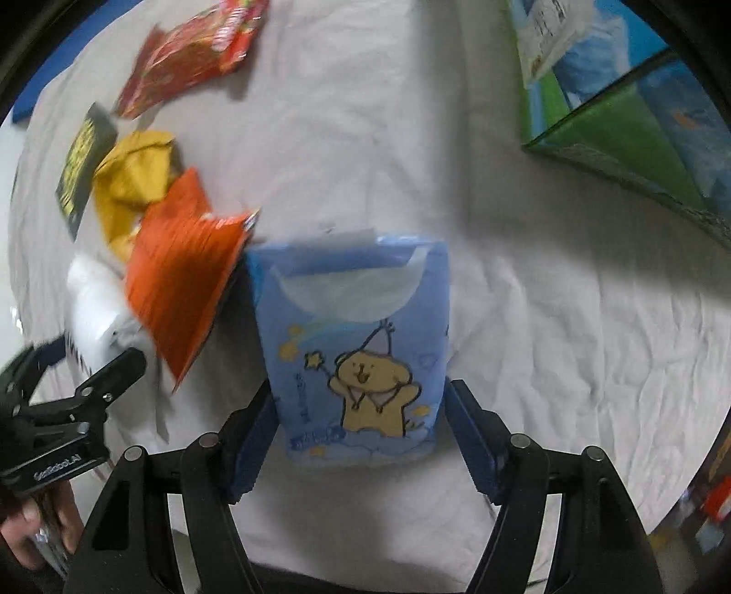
i need the depth for the orange bag seen at (182, 269)
Use millimeters. No need to be exact. Answer in JSON.
=> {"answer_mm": 99}
What's the range from the camera to the blue tissue pack seen at (356, 356)? Use millimeters. No need to be exact. Answer in JSON.
=> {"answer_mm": 89}
How far is pixel (392, 92) from me, looking through this camera? Use millimeters. No need to be exact. Answer in JSON.
=> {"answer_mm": 91}
Pixel (476, 357) — depth? Use millimeters. No need to be exact. Answer in JSON.
=> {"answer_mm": 112}
